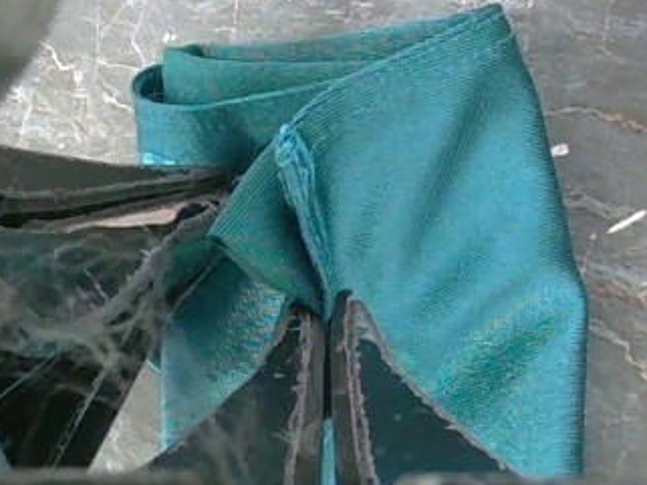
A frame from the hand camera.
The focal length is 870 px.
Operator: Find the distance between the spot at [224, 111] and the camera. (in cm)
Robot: Approximately 18.4 cm.
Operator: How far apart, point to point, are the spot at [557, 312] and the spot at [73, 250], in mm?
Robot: The distance is about 93 mm.
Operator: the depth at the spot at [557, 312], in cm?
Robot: That's 16.8 cm.
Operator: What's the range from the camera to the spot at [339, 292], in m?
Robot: Around 0.145 m.
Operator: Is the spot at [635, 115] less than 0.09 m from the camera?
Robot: no
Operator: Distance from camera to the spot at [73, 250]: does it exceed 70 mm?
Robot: yes
